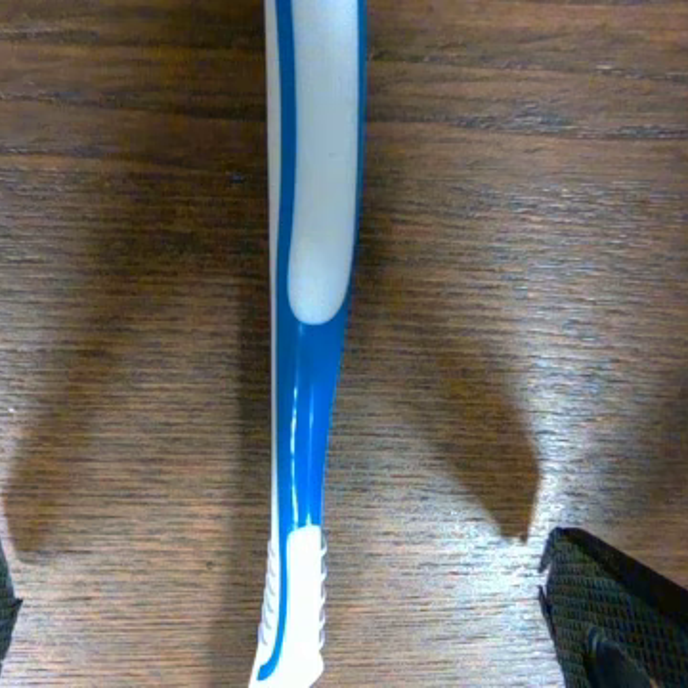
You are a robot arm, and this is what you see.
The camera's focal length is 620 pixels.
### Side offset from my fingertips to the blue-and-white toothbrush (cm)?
Around 0.4 cm right.

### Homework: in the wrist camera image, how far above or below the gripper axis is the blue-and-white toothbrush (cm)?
Moving 7.3 cm up aligns it.

